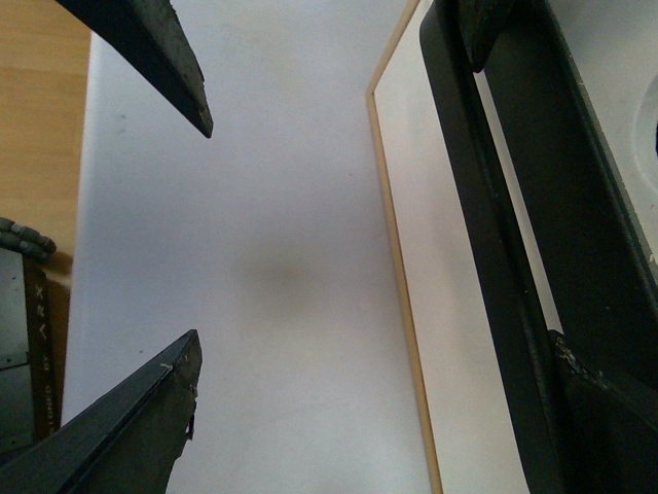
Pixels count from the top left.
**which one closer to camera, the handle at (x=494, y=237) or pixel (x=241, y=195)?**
handle at (x=494, y=237)

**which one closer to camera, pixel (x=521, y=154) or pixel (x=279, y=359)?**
pixel (x=521, y=154)

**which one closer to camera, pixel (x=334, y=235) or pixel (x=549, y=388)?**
pixel (x=549, y=388)

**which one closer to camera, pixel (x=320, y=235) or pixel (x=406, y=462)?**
pixel (x=406, y=462)

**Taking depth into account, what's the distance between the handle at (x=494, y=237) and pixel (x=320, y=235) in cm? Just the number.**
17.4

